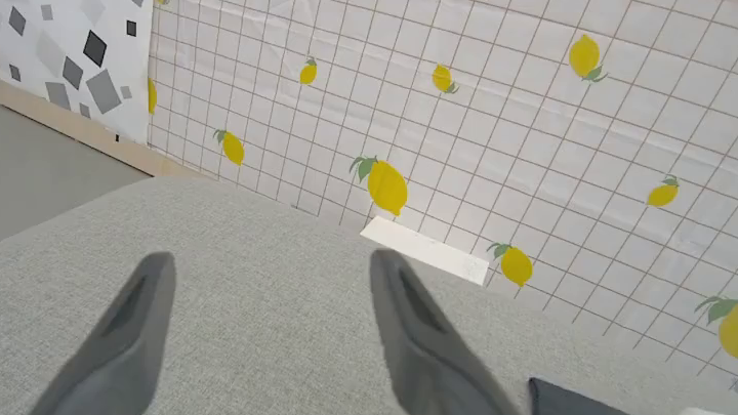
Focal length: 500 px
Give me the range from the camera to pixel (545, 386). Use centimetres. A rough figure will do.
34
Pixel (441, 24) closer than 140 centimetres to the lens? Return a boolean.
True
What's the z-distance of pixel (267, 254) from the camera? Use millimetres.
394
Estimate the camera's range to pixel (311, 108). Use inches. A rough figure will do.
39
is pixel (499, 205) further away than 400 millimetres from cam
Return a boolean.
True
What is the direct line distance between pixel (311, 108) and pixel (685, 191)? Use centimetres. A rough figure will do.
61
